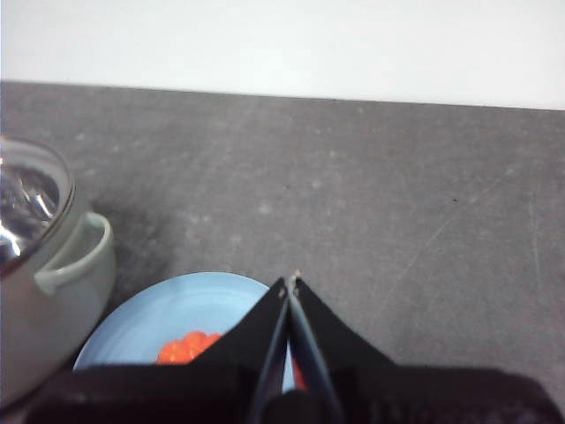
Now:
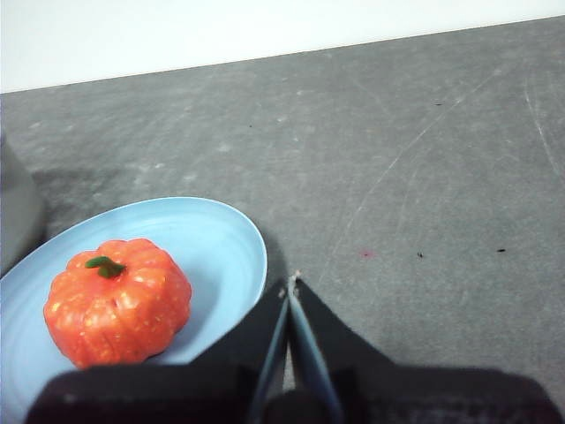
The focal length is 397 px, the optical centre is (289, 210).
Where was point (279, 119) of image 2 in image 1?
[314, 184]
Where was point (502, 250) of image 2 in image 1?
hidden
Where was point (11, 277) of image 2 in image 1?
[96, 336]
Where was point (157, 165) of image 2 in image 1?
[205, 218]
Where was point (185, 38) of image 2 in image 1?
[228, 66]
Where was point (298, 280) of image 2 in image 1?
on the gripper
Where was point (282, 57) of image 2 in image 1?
[315, 101]
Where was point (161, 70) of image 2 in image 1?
[199, 89]
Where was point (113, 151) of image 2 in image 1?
[162, 190]
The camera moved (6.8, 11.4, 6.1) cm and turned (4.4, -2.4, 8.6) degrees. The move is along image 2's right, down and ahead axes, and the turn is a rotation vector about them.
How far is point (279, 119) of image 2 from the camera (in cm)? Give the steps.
Match in image 1: (314, 184)
Lens distortion: small
With the camera's turn undone = (314, 184) rotated by (-4.4, 2.4, -8.6) degrees = (329, 210)
Shift in y = 210 − 119 = 91 px
Pixels from centre = 210 − 210 = 0 px
Depth = (focal length × move down − pixels from centre × move ahead) ÷ shift = (397 × 11.4 − 0 × 6.1) ÷ 91 = (4525.8 − 0) ÷ 91 = 4525.8 ÷ 91 = 49.7 cm
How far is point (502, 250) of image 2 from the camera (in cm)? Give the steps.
Match in image 1: hidden, so can't triangulate
Estimated depth ≈ 27.2 cm
